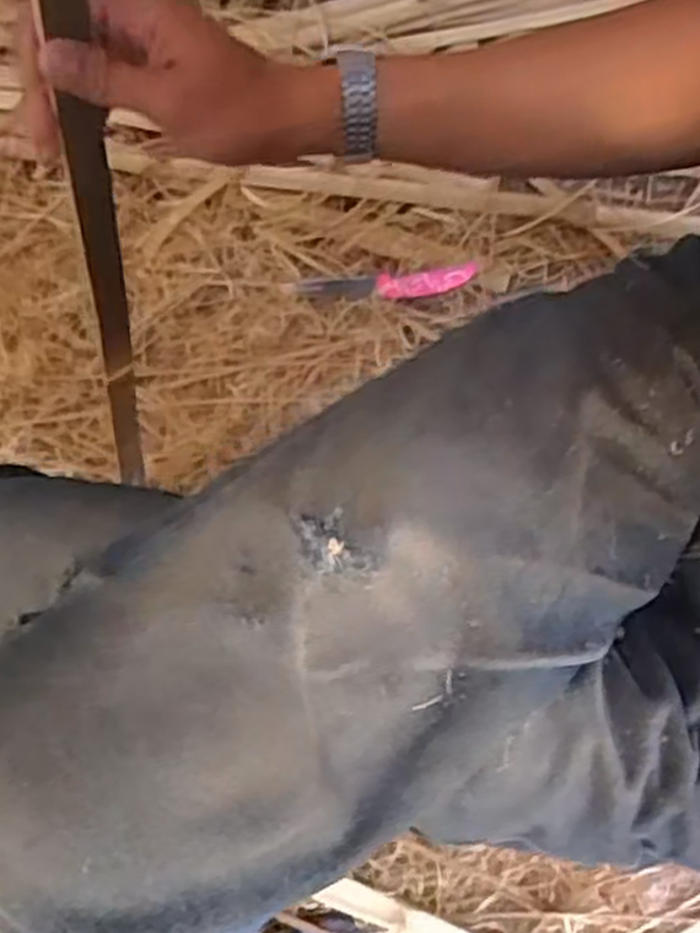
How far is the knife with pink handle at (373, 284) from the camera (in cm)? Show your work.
Opposite edges: (292, 292), (477, 273)
Actual size ≈ 17.8 cm
Apparent size = sqrt((477 - 292)^2 + (292 - 273)^2) = 186 px
Focal length ≈ 910 px
Depth = focal length * actual size / apparent size = 910 * 17.8 / 186 = 87.1 cm
